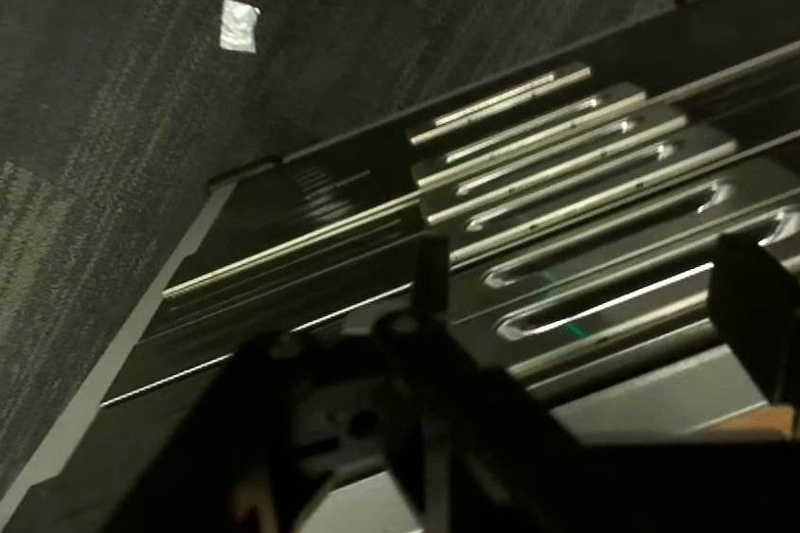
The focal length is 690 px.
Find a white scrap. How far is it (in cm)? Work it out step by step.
Position in the image: (238, 27)
Edges: (236, 51), (241, 2)
Size in the image = sqrt((241 - 236)^2 + (51 - 2)^2) = 49 px
Real size ≈ 7.4 cm
Depth = focal length * real size / size in the image = 690 * 7.4 / 49 = 104.2 cm
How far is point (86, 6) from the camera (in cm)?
104.8
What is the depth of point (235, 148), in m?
1.138
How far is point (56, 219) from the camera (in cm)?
114.4
